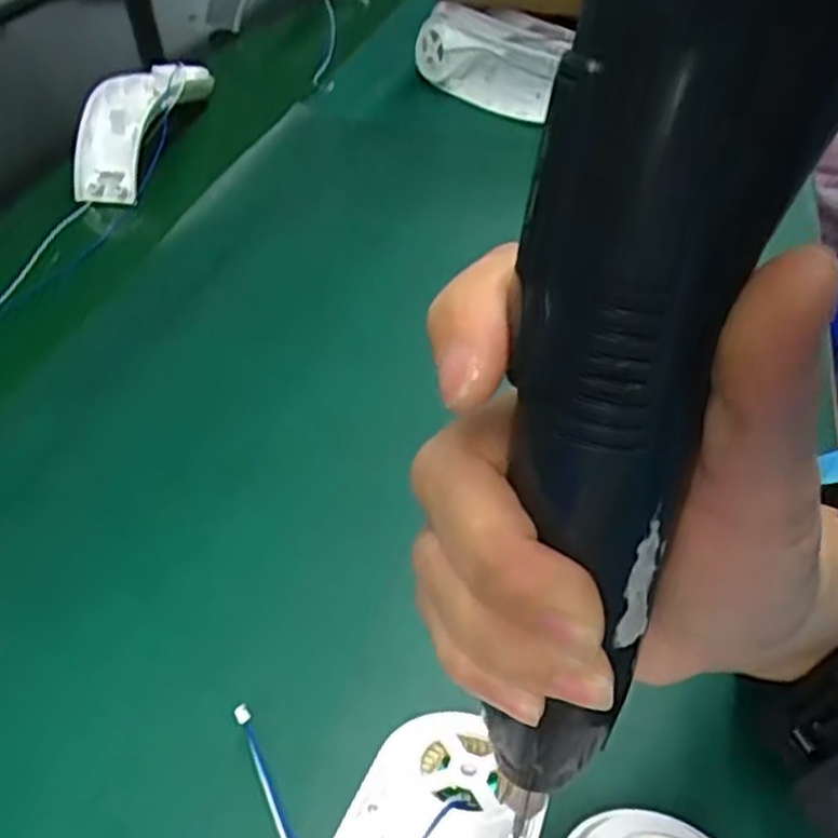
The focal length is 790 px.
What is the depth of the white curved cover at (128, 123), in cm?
55.5
